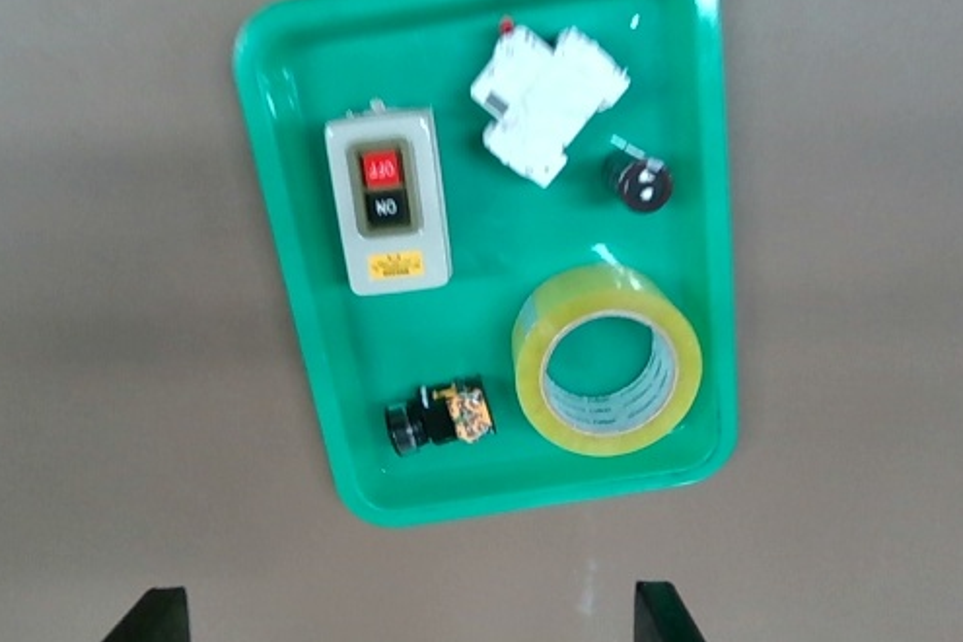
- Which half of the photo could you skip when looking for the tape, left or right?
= left
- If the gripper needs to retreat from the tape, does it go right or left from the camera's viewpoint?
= left
